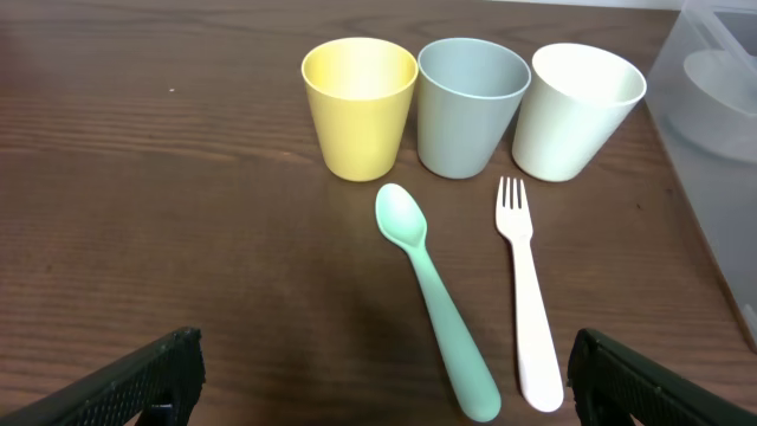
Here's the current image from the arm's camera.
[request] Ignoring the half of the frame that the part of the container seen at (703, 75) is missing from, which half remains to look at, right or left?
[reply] right
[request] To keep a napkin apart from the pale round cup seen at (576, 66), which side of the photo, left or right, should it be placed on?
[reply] left
